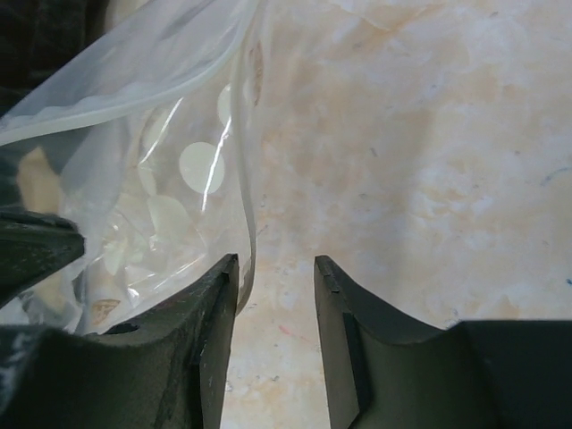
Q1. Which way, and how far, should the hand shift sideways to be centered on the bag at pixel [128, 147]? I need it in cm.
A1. left 14.5

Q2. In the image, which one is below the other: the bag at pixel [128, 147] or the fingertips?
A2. the fingertips

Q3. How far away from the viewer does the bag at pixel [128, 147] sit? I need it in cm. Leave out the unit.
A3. 32.9

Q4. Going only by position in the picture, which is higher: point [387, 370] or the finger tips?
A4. the finger tips

